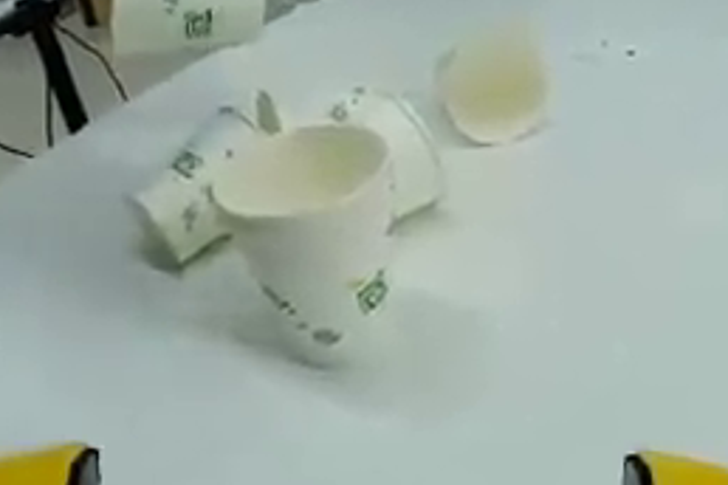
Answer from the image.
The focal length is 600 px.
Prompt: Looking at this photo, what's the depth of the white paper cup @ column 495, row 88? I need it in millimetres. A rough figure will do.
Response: 407 mm

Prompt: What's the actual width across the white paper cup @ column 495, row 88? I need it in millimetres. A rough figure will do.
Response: 77 mm

